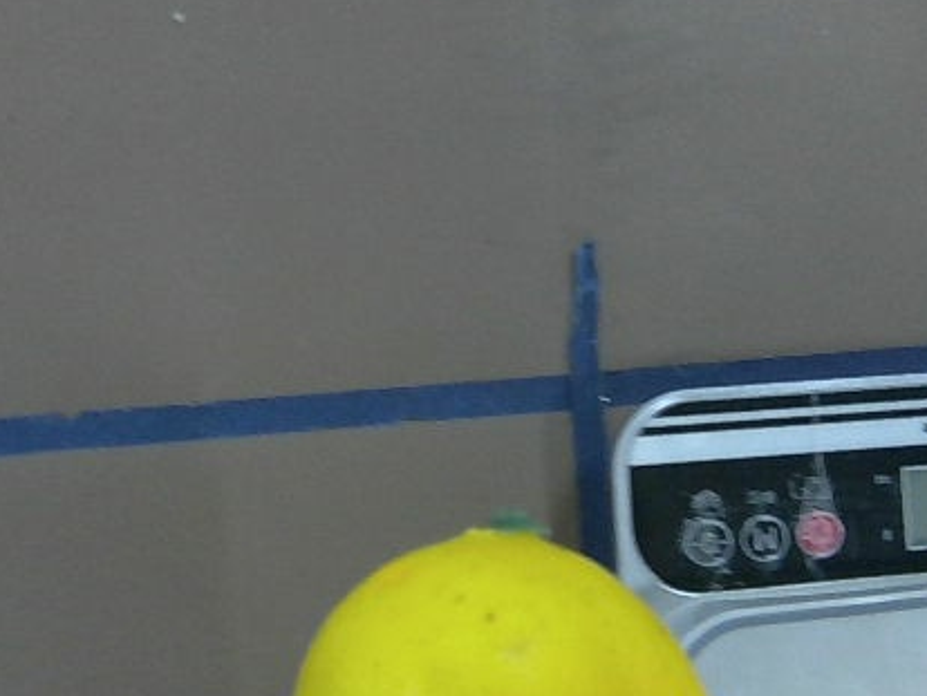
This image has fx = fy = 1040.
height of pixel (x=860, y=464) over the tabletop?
26 millimeters
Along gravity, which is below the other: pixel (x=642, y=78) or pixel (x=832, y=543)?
pixel (x=642, y=78)
